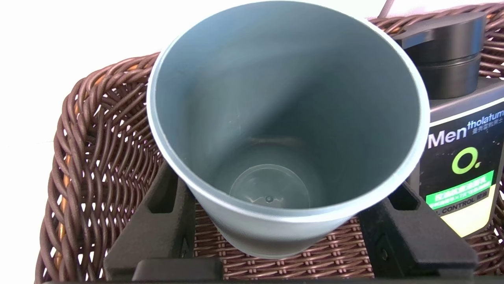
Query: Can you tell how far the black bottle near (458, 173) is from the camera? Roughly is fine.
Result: 14 cm
